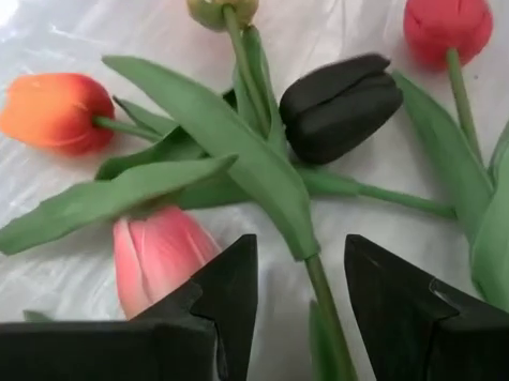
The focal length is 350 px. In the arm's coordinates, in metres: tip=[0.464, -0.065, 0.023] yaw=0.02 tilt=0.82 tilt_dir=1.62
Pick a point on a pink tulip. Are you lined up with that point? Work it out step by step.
Pink tulip: at (164, 245)
Where the gripper would land, going straight down: (300, 255)
Error right in the image ≈ -0.041 m
Error up in the image ≈ 0.001 m
Image right, in the arm's axes = (cos(yaw), sin(yaw)) = (cos(0.02), sin(0.02)) = (1.000, 0.020)
Image up, in the arm's axes = (-sin(yaw), cos(yaw)) = (-0.020, 1.000)
Move = error right * image right + error up * image up = -0.041 * (1.000, 0.020) + 0.001 * (-0.020, 1.000) = (-0.041, 0.000) m
New position = tip + move = (0.464, -0.065) + (-0.041, 0.000) = (0.423, -0.065) m
Length of the move = sqrt((-0.041)^2 + 0.000^2) = 0.041 m
Lined up (within 0.02 m)? 0.041 >= 0.02, so no
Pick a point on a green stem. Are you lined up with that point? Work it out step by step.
Green stem: at (466, 123)
Where the gripper would land, going straight down: (300, 255)
Error right in the image ≈ 0.066 m
Error up in the image ≈ 0.052 m
Image right, in the arm's axes = (cos(yaw), sin(yaw)) = (cos(0.02), sin(0.02)) = (1.000, 0.020)
Image up, in the arm's axes = (-sin(yaw), cos(yaw)) = (-0.020, 1.000)
Move = error right * image right + error up * image up = 0.066 * (1.000, 0.020) + 0.052 * (-0.020, 1.000) = (0.065, 0.053) m
New position = tip + move = (0.464, -0.065) + (0.065, 0.053) = (0.529, -0.012) m
Length of the move = sqrt(0.065^2 + 0.053^2) = 0.084 m
Lined up (within 0.02 m)? 0.084 >= 0.02, so no
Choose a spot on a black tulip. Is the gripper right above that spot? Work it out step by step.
Black tulip: at (341, 102)
Where the gripper would land, going straight down: (300, 255)
Error right in the image ≈ 0.015 m
Error up in the image ≈ 0.050 m
Image right, in the arm's axes = (cos(yaw), sin(yaw)) = (cos(0.02), sin(0.02)) = (1.000, 0.020)
Image up, in the arm's axes = (-sin(yaw), cos(yaw)) = (-0.020, 1.000)
Move = error right * image right + error up * image up = 0.015 * (1.000, 0.020) + 0.050 * (-0.020, 1.000) = (0.014, 0.050) m
New position = tip + move = (0.464, -0.065) + (0.014, 0.050) = (0.478, -0.015) m
Length of the move = sqrt(0.014^2 + 0.050^2) = 0.052 m
Lined up (within 0.02 m)? 0.052 >= 0.02, so no
